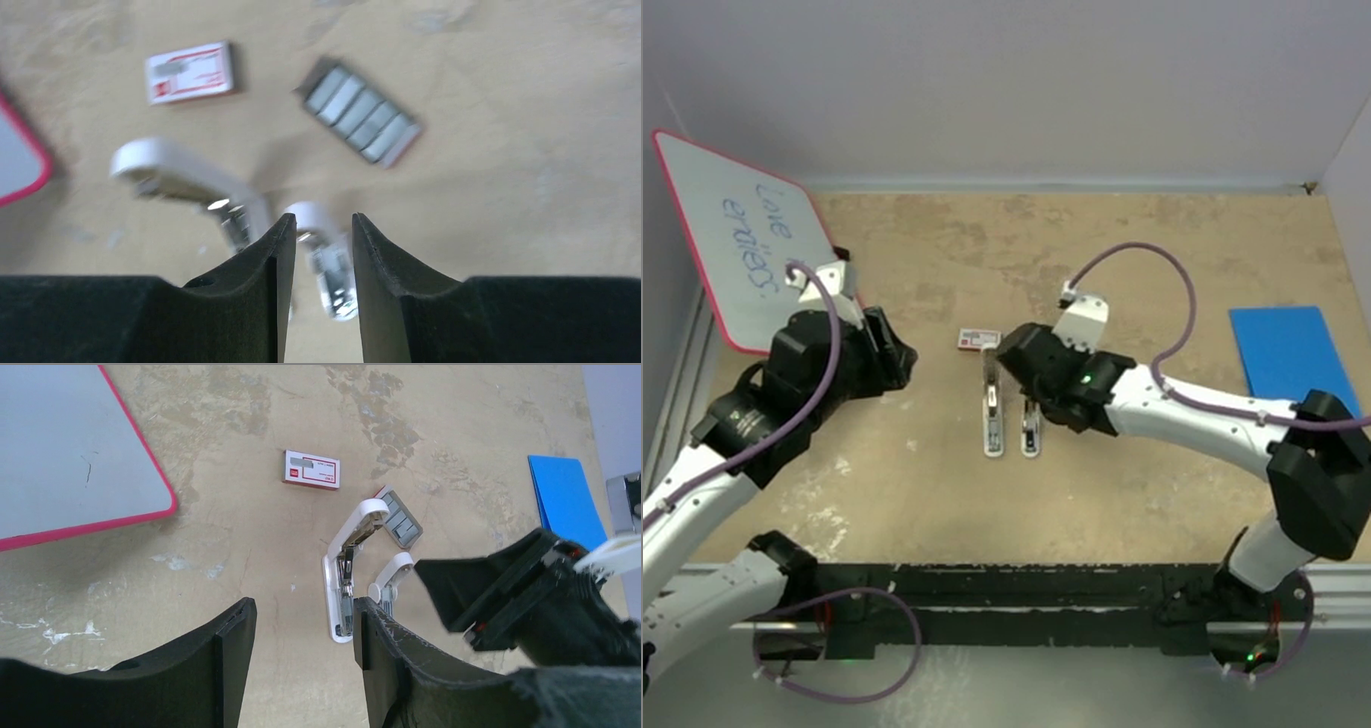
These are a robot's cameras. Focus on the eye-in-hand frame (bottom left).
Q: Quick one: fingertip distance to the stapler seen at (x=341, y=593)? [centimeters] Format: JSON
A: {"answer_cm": 21.8}
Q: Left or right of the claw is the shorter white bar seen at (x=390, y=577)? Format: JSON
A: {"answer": "right"}
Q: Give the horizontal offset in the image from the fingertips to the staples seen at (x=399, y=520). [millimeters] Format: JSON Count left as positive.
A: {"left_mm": -108}
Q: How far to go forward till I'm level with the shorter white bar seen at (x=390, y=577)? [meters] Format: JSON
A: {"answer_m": 0.145}
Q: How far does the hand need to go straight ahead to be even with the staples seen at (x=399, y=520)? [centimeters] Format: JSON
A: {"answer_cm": 24.2}
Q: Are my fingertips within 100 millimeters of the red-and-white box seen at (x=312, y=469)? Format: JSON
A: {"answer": false}
